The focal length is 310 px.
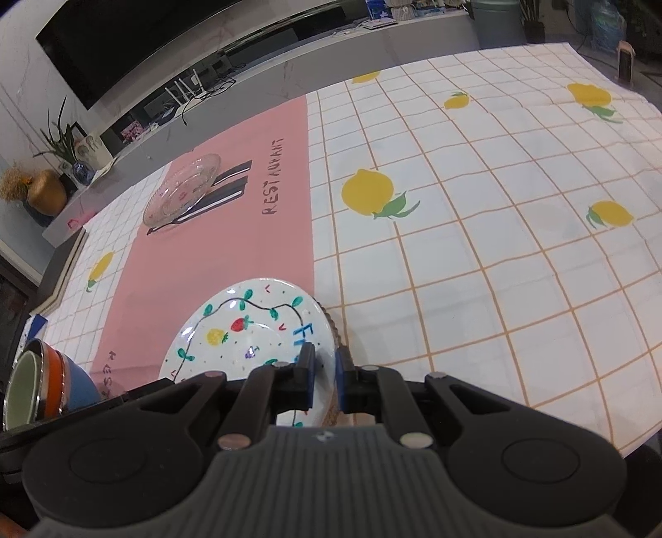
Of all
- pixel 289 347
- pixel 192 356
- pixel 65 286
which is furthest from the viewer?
pixel 65 286

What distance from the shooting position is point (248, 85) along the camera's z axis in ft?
4.04

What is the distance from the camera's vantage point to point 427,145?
0.922ft

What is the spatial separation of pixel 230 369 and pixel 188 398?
11.6cm

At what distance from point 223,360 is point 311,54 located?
4.741ft

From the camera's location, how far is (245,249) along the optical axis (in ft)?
0.94

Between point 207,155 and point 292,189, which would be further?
point 207,155

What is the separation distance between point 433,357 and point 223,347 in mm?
135

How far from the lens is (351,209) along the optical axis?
0.27 metres

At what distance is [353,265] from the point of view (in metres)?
0.23

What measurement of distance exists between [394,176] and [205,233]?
0.21 m

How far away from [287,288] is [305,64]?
1412 mm

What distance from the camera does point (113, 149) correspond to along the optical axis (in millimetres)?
1555

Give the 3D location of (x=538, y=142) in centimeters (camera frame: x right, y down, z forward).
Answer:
(20.9, -13.5, 23.2)

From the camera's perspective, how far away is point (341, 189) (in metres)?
0.29

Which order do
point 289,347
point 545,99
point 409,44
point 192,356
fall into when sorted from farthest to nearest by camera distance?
point 409,44, point 545,99, point 192,356, point 289,347

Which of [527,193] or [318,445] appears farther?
[527,193]

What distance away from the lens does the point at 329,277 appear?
0.23 meters

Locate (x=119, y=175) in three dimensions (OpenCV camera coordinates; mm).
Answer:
(-1222, -612, 1462)

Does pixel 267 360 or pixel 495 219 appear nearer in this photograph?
pixel 267 360

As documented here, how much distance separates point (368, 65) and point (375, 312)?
145.0cm

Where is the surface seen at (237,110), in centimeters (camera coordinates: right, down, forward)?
(-43.9, -82.9, 132.1)

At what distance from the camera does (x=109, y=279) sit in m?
0.38
